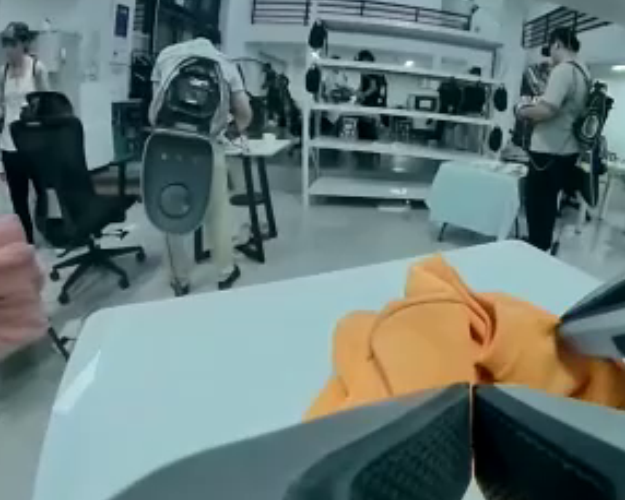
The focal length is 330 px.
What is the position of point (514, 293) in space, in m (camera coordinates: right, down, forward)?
(0.303, 0.074, 0.443)

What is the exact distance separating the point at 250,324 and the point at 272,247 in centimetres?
212.8

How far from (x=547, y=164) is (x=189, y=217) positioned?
2.110 meters

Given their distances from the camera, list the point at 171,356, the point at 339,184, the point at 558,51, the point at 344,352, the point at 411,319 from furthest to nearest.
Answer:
the point at 339,184, the point at 558,51, the point at 171,356, the point at 344,352, the point at 411,319

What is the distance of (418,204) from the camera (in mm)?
3368

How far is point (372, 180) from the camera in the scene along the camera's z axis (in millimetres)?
3649

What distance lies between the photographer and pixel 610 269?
1.833 meters

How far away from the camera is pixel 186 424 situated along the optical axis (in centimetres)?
30.7

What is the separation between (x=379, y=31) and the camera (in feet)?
9.439

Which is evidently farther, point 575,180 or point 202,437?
point 575,180

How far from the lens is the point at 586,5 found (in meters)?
2.300

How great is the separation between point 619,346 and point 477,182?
7.277ft

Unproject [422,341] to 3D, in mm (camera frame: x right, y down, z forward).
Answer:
(76, 69, 230)

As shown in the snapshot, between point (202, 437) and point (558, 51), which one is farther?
point (558, 51)

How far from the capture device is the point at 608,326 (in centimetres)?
15.2

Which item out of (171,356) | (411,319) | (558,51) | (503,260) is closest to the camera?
(411,319)

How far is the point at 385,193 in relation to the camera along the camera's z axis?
10.477ft

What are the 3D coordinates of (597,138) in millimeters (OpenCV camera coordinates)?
(1713, -725, 1464)

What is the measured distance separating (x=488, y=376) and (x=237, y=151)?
1981 mm

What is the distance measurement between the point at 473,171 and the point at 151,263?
2.288 meters

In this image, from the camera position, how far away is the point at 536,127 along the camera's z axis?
1.712 m

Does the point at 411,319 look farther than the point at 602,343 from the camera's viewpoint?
Yes

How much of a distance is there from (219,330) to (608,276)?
2.593 metres
